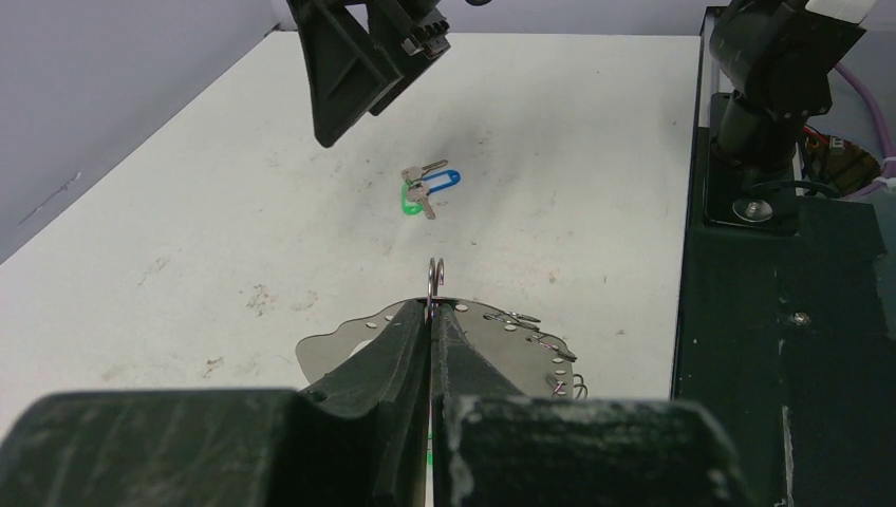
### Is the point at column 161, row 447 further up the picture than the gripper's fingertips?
No.

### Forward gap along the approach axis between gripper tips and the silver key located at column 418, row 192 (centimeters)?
That'd be 27.4 centimeters.

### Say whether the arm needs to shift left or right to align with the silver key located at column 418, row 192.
That's left.

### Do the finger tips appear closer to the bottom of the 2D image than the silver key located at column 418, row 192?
Yes.

